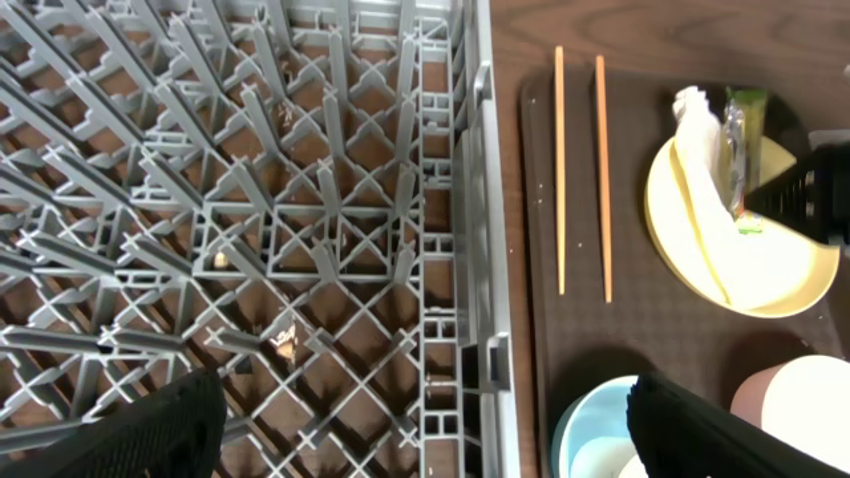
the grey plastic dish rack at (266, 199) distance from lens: 0.321 m
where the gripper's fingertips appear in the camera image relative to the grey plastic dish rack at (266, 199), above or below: below
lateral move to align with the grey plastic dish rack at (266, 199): left 0.121 m
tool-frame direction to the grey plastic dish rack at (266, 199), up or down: down
